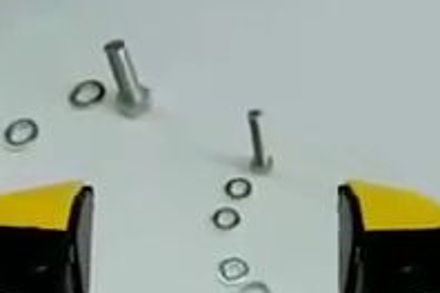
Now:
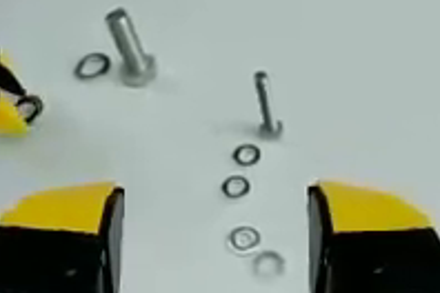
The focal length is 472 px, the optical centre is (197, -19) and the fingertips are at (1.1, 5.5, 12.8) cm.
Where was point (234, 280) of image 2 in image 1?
out of view
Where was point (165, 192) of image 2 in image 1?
[155, 218]
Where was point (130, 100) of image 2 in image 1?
[124, 129]
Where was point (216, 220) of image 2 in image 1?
[206, 250]
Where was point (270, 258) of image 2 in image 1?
[258, 289]
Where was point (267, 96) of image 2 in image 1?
[260, 132]
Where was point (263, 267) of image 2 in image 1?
out of view
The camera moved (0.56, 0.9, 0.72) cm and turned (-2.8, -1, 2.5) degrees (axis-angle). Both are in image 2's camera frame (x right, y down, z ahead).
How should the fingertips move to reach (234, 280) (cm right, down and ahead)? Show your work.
Match in image 1: out of view, so can't triangulate
Estimated depth ≈ 23.5 cm
Right of the camera ≈ 2.1 cm
Down from the camera ≈ 17.6 cm
Offset = (right, down, depth) − fingertips = (2.1, 17.6, 23.5) − (1.1, 5.5, 12.8) = (1.0, 12.1, 10.7) cm
Would closing now pinch that exact spot? no
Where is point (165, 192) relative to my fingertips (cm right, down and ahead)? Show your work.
Match in image 1: (155, 218)
Lens distortion: too large to triangulate
Estimated depth ≈ 29.9 cm
Right of the camera ≈ -2.2 cm
Down from the camera ≈ 14.4 cm
Offset = (right, down, depth) − fingertips = (-2.2, 14.4, 29.9) − (1.1, 5.5, 12.8) = (-3.3, 8.9, 17.1) cm
Would closing now pinch that exact spot? no
